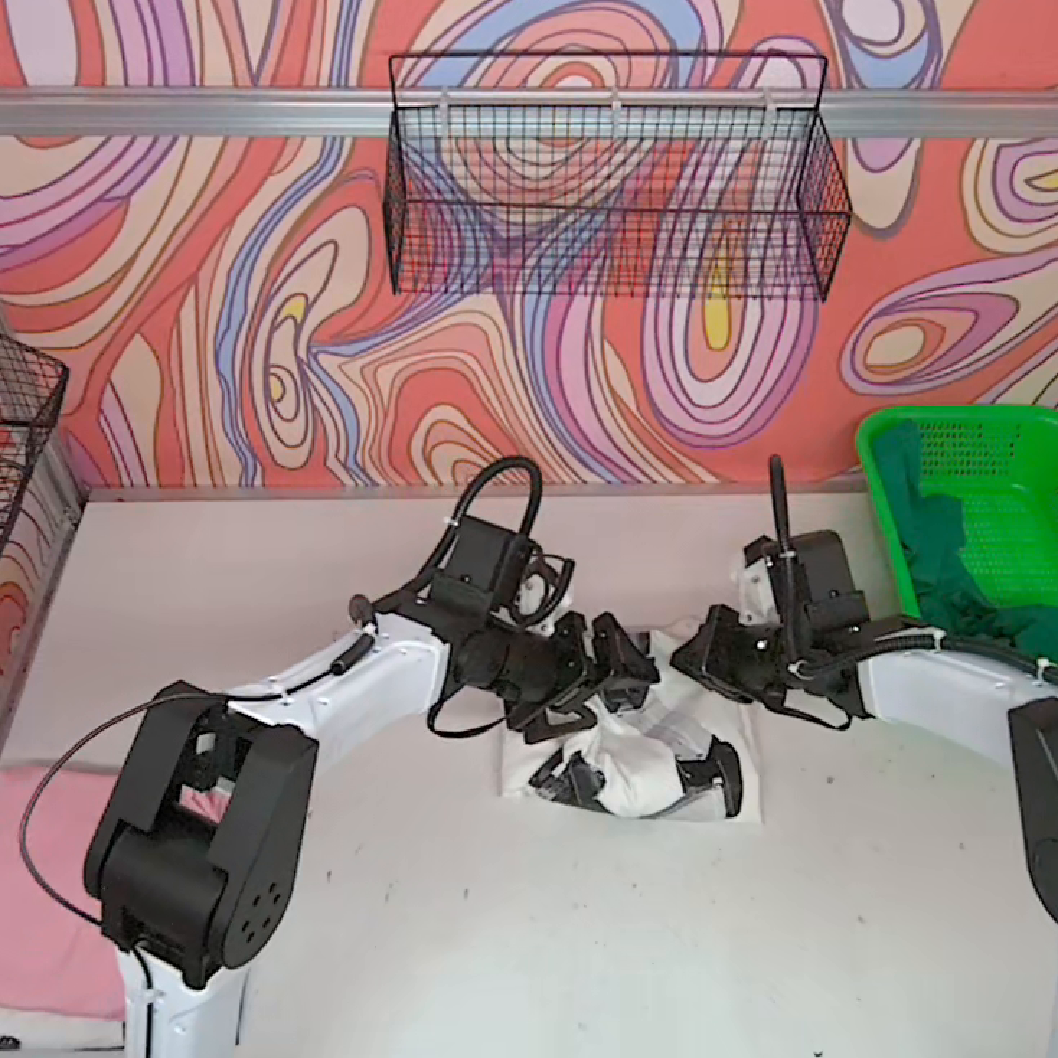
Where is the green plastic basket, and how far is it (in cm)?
(1050, 512), 121.1 cm
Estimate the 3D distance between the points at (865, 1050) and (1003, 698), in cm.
38.4
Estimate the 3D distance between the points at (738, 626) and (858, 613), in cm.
12.8
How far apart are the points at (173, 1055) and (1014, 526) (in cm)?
103.3
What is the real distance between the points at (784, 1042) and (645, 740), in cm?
28.7
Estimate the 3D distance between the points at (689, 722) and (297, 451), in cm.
56.6
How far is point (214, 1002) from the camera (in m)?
0.554
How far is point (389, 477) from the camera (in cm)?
127.4
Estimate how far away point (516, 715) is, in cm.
89.0
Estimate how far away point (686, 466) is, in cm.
127.8
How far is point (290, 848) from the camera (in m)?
0.561
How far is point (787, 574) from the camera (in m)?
0.823
